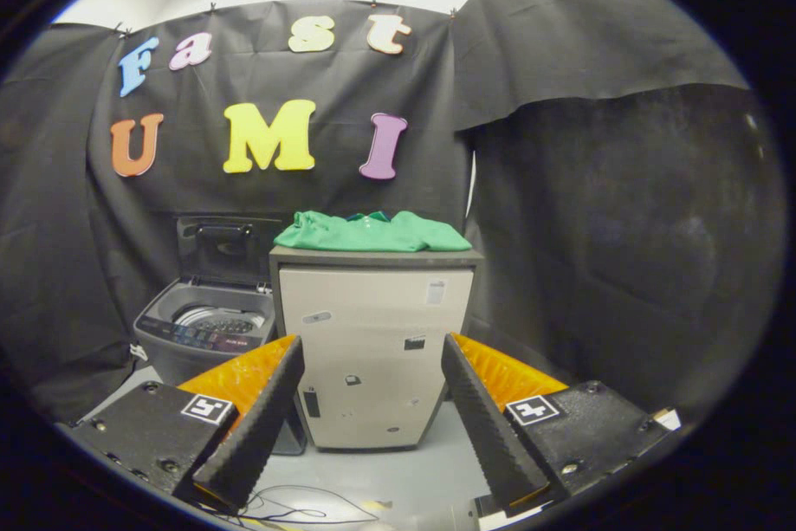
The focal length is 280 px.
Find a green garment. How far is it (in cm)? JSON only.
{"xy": [322, 232], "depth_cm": 56.8}
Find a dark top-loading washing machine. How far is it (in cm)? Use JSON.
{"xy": [207, 320], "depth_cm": 72.3}
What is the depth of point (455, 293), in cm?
52.5
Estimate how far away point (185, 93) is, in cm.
81.0
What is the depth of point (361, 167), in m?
1.09
